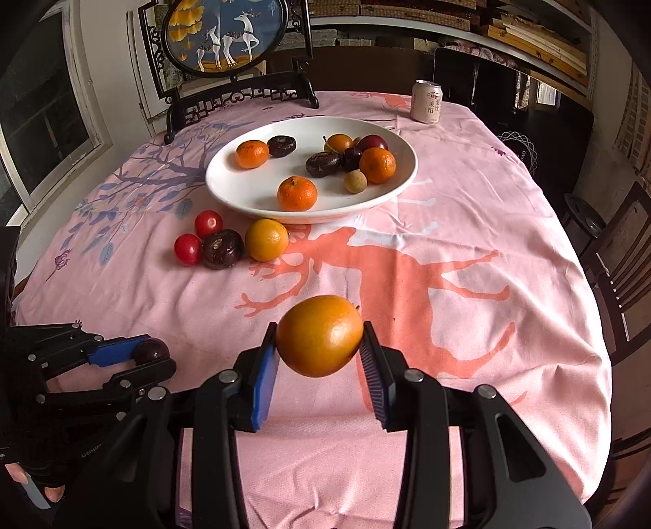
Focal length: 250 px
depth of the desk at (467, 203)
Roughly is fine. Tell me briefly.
247 mm.
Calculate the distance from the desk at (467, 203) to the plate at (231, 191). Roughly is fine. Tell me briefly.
I'd say 275 mm.
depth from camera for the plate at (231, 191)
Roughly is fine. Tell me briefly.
The camera is 271 mm from the plate at (231, 191).
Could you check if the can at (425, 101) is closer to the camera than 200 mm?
no
